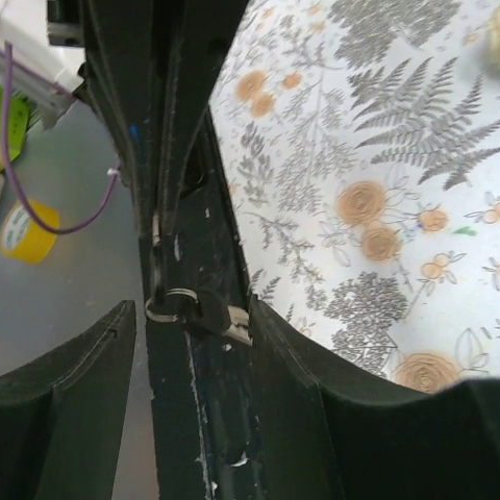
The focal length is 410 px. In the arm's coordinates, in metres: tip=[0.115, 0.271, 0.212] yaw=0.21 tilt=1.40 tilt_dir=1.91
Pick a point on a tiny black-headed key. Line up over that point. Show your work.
Tiny black-headed key: at (208, 315)
Going straight down, the gripper lands at: (361, 384)
Gap right in the picture: about -0.012 m
Gap up in the picture: about 0.007 m
Picture right, in the arm's axes = (cos(yaw), sin(yaw)) = (cos(0.21), sin(0.21)) = (0.978, 0.208)
Picture up, in the arm's axes = (-sin(yaw), cos(yaw)) = (-0.208, 0.978)
Move = gap right * picture right + gap up * picture up = -0.012 * (0.978, 0.208) + 0.007 * (-0.208, 0.978) = (-0.013, 0.004) m
Goal = tip + move = (0.115, 0.271) + (-0.013, 0.004) = (0.102, 0.275) m
Length of the move = sqrt((-0.013)^2 + 0.004^2) = 0.014 m
Lined up before moving (within 0.02 m)? 0.014 < 0.02, so yes
